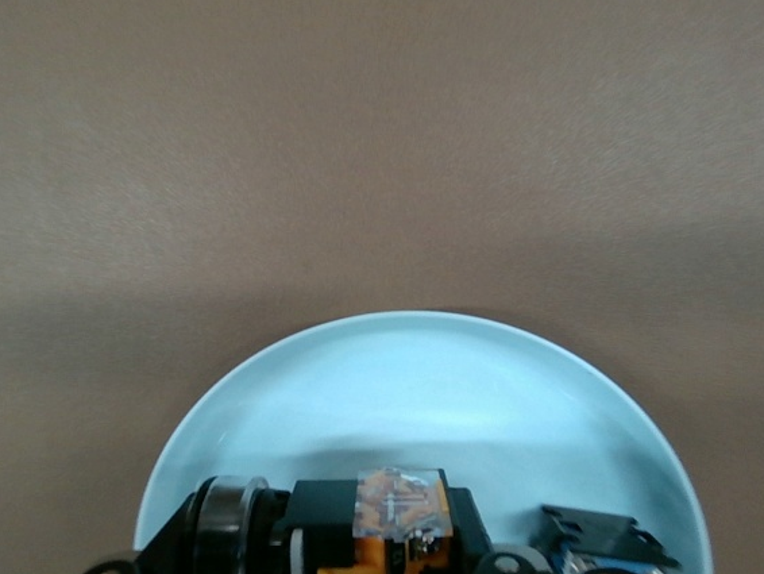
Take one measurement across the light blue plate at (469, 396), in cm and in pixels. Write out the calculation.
Real size ≈ 15.4 cm
Edges: (188, 415), (693, 489)
Size in pixels = sqrt((693 - 188)^2 + (489 - 415)^2) = 510 px
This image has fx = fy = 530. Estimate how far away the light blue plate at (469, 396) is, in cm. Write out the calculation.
Distance = focal length * real size / size in pixels = 530 * 15.4 / 510 = 16.0 cm
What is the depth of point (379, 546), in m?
0.12
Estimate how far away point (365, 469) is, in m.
0.18
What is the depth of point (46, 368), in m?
0.19
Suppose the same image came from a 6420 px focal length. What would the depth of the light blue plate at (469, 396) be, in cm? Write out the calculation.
Distance = focal length * real size / size in pixels = 6420 * 15.4 / 510 = 193.9 cm
